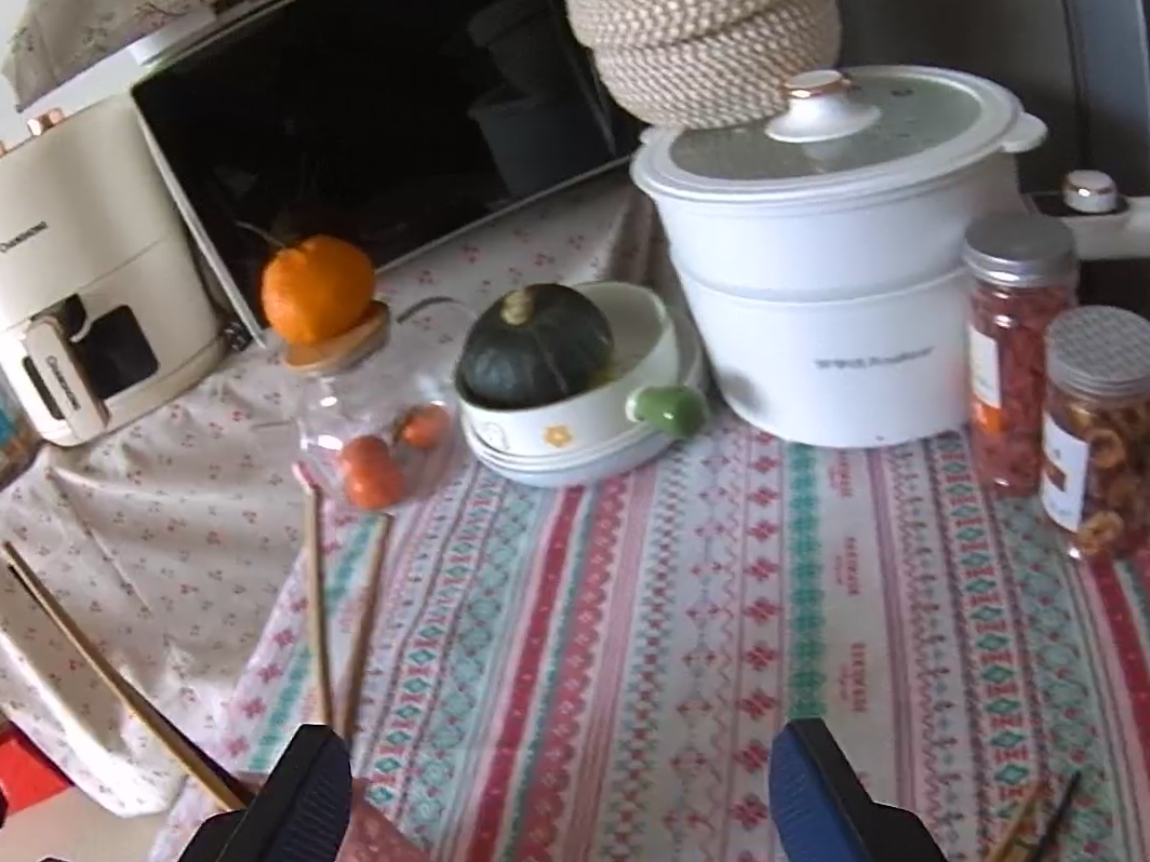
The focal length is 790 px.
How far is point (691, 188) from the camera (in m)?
0.393
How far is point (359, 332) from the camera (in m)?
0.529
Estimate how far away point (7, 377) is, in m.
0.670
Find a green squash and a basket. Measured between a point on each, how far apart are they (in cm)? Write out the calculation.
Green squash: at (538, 347), depth ≈ 49.0 cm
Basket: at (700, 30), depth ≈ 37.9 cm
Difference across the image ≈ 19.0 cm
Depth difference = 49.0 - 37.9 = 11.1 cm
Total distance = sqrt(difference across the image^2 + depth difference^2) = sqrt(19.0^2 + 11.1^2) = 22.0 cm
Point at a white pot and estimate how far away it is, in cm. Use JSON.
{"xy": [844, 201], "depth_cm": 34.0}
